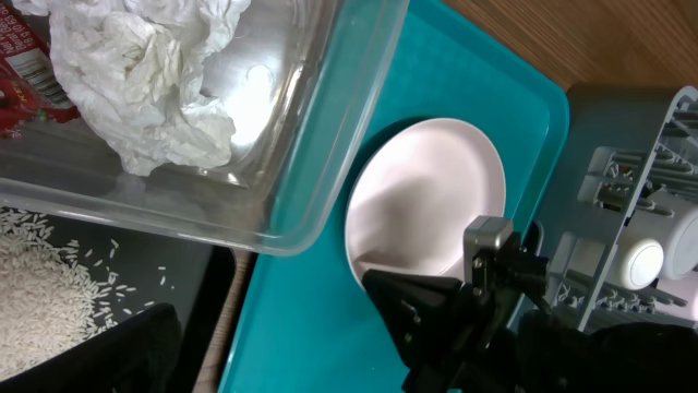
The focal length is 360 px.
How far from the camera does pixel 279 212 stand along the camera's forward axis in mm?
270

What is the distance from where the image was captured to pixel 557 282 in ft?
1.268

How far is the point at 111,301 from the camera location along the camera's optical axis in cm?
24.6

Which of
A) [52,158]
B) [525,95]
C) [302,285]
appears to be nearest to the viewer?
[52,158]

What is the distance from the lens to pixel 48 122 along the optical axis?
0.668 feet

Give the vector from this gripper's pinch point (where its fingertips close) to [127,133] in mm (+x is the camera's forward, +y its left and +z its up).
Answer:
(84, 112, 66)

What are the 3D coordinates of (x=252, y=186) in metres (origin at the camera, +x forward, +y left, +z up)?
(0.272, 0.075, 0.009)

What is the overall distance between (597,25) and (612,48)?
1.83 inches

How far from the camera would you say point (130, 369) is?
2.95 inches

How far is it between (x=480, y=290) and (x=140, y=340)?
8.01 inches

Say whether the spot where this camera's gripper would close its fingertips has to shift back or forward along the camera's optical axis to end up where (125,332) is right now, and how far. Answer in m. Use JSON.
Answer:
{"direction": "back", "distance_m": 0.021}

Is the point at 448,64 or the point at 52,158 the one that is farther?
the point at 448,64

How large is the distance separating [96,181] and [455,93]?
29.5 cm

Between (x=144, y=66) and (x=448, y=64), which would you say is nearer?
(x=144, y=66)

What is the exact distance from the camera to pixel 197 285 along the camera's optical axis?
0.272m

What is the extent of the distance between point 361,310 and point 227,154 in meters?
0.209

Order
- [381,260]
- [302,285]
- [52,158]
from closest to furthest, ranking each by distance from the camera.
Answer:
[52,158] < [302,285] < [381,260]

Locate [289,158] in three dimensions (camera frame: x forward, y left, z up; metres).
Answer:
(0.273, 0.046, 0.029)

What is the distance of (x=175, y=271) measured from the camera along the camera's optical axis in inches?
10.31

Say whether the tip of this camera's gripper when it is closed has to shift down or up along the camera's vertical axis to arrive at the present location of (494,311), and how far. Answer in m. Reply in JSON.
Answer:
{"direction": "down", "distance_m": 0.043}

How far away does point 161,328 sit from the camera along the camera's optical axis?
8.7cm

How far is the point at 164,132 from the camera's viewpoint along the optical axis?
0.632 feet

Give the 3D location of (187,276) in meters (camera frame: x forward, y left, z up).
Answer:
(0.267, 0.123, -0.060)

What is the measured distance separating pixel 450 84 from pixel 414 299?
0.200 metres

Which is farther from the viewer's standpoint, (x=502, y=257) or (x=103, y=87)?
(x=502, y=257)

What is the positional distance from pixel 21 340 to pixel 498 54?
43.5 centimetres

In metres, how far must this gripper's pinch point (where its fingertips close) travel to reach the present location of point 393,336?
0.209
